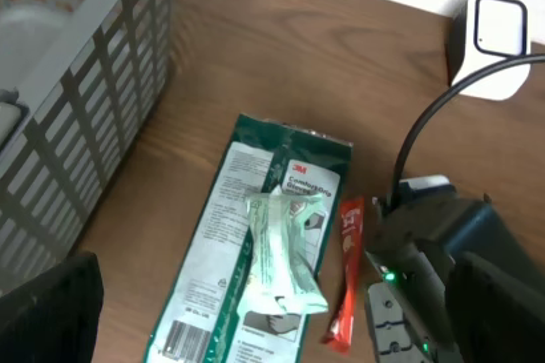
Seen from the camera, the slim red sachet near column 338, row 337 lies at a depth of 401 mm.
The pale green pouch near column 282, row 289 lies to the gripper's right.
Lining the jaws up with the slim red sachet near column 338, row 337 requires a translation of 63 mm right and 282 mm down.
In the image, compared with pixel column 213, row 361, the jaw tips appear higher.
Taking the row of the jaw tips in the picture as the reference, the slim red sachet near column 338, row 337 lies below it.
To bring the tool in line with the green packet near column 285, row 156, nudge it right.
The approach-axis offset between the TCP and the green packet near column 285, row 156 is 358 mm.
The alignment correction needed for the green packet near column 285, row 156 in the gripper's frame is 16 mm right and 179 mm down.
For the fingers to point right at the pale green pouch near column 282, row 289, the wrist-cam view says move down.
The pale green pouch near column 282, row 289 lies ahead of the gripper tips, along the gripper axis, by 214 mm.
